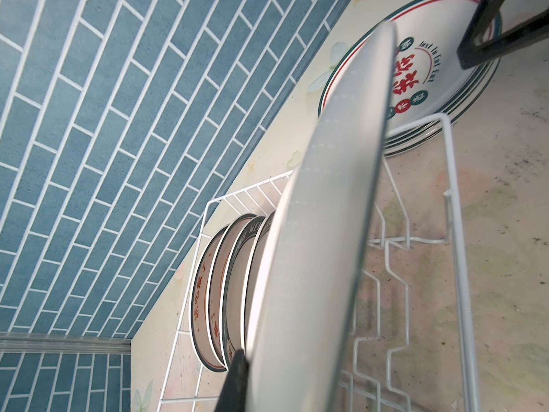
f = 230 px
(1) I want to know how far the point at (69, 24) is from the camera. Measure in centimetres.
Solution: 36.6 cm
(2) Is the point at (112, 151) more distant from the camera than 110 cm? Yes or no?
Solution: No
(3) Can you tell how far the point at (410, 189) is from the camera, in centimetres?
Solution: 29.9 cm
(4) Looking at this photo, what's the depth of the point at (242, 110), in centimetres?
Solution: 56.4 cm
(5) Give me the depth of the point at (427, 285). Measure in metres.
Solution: 0.249 m
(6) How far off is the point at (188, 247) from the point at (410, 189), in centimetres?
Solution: 57.6 cm
